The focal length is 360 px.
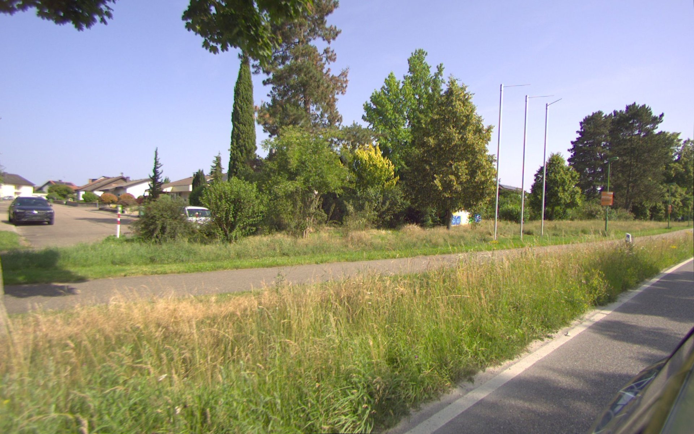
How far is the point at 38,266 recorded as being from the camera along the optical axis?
698 centimetres

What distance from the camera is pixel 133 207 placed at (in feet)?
36.9

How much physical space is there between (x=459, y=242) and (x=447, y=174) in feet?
17.6

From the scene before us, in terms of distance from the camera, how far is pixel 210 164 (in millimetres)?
28788

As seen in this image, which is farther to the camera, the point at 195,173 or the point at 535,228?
the point at 195,173

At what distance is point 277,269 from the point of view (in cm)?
784

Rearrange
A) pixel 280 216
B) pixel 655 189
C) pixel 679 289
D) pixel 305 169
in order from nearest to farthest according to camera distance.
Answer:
pixel 679 289 < pixel 305 169 < pixel 280 216 < pixel 655 189

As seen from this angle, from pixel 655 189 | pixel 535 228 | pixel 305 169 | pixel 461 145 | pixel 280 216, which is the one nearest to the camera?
pixel 305 169

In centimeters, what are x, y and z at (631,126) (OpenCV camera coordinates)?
(4909, -1413, 6089)

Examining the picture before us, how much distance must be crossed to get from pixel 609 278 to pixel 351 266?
206 inches

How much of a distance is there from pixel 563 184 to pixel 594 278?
37.3m

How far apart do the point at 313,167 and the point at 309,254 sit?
5093mm

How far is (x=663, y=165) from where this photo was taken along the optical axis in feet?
233

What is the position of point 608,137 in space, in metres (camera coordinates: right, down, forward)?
(43.86, -11.98, 59.19)

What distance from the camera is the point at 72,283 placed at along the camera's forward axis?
585 centimetres

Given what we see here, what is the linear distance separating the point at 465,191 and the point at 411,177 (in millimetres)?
3073

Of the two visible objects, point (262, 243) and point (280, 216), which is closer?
point (262, 243)

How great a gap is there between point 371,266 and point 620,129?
7507cm

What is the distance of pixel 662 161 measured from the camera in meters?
58.5

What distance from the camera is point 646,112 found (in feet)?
190

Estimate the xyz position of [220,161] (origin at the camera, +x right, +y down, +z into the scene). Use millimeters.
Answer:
(-9890, -3990, 29030)

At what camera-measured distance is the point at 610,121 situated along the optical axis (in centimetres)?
6558

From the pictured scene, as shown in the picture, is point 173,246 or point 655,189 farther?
point 655,189
